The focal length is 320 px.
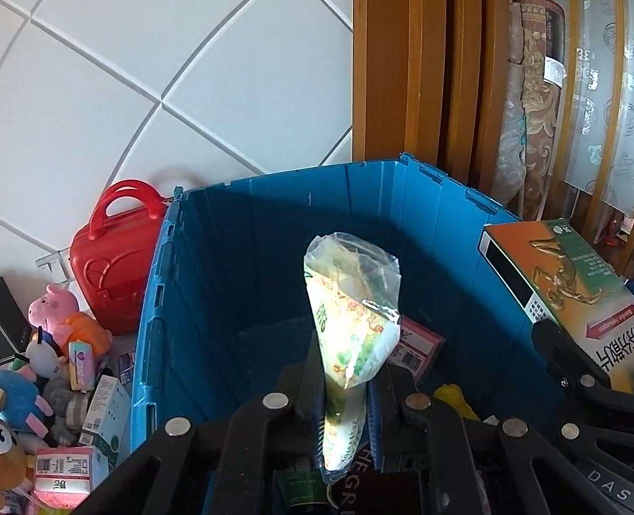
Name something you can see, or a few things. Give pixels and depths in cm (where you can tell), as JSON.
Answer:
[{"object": "clear snack packet", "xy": [352, 313]}, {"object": "blue crate", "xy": [200, 323], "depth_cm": 31.5}, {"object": "red case", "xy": [114, 261], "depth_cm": 50.0}, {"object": "pink carton", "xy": [414, 349], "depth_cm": 45.2}]

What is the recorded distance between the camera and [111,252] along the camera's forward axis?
0.492 m

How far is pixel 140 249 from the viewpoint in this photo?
51.6 cm

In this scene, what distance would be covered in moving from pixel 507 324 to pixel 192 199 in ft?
1.572

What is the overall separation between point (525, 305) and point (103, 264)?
61.7 centimetres

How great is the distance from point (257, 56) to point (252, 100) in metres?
0.104

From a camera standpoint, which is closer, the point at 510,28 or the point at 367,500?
the point at 367,500

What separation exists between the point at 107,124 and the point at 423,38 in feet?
2.294

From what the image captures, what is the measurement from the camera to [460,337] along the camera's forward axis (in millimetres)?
435

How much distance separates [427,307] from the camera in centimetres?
51.3

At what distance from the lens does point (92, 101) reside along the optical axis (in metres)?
0.469

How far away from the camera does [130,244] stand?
1.661ft

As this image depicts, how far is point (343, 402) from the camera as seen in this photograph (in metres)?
0.093

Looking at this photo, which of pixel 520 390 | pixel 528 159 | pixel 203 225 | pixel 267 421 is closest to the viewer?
pixel 267 421

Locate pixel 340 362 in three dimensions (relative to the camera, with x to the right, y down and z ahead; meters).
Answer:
(0.007, 0.032, 0.092)

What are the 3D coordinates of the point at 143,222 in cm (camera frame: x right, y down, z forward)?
(-32.0, -6.3, 52.1)

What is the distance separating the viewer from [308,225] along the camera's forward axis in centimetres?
54.3

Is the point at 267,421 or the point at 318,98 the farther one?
the point at 318,98
